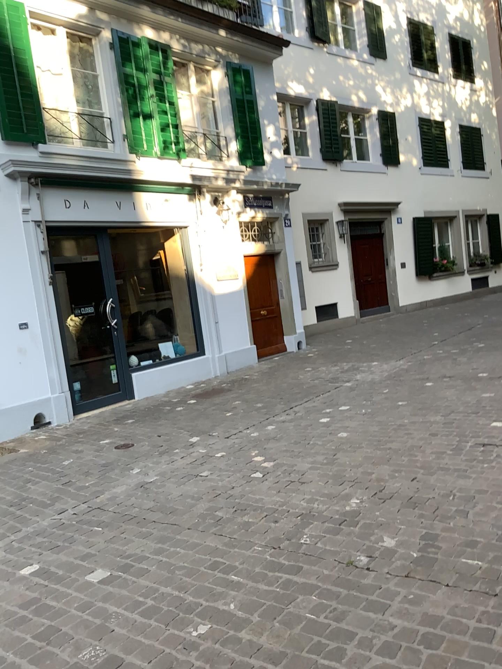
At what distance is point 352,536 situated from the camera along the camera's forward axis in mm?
2961

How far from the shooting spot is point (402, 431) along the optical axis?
15.8ft

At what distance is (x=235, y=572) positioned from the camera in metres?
2.74

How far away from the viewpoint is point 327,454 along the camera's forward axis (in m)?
4.49

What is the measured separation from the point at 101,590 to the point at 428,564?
1.58 metres

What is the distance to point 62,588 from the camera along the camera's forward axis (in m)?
2.86

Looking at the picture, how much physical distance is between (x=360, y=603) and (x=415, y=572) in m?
0.34

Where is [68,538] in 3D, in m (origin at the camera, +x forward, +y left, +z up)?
(3.51, 1.14, -1.33)

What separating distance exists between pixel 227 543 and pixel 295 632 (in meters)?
0.95

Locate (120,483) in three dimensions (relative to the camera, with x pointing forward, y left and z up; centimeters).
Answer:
(449, 104, -126)

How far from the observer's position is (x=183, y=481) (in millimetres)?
4363

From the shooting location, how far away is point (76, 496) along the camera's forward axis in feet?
14.1

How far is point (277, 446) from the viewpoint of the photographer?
16.3 ft

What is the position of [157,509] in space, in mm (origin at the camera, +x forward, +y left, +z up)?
(3797, 632, -1241)

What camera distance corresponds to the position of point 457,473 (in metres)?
3.63
